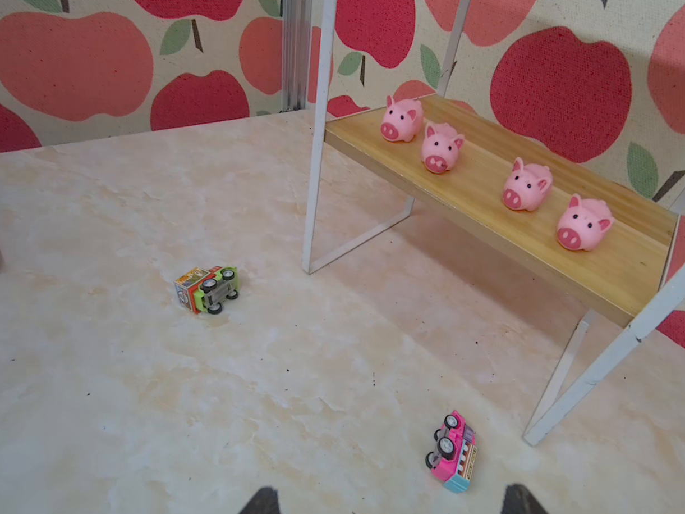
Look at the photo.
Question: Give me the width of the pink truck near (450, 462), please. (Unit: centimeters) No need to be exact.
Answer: About 3 centimeters

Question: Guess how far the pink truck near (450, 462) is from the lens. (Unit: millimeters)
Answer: About 291 millimeters

